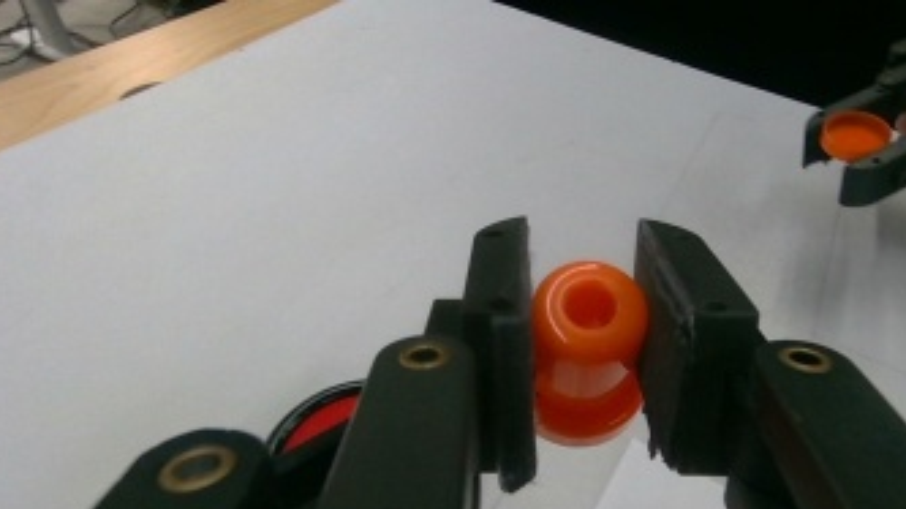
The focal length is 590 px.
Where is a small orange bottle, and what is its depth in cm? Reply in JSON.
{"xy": [591, 317], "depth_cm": 9.9}
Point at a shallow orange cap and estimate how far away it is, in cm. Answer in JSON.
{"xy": [855, 129], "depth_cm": 25.0}
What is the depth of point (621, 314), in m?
0.095
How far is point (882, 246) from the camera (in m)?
0.333
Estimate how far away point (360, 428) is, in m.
0.061
